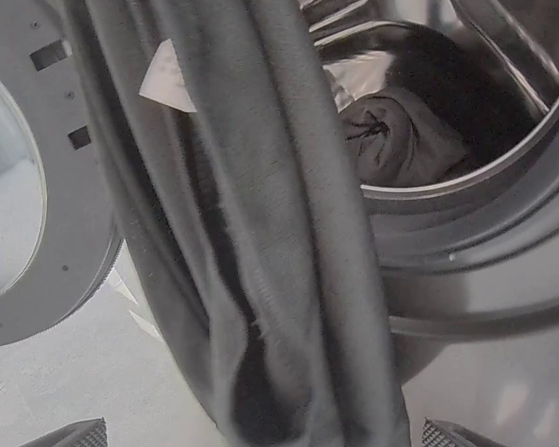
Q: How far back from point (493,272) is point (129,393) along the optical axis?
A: Around 34 centimetres
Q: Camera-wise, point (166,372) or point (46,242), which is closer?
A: Point (46,242)
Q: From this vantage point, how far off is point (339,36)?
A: Around 44 centimetres
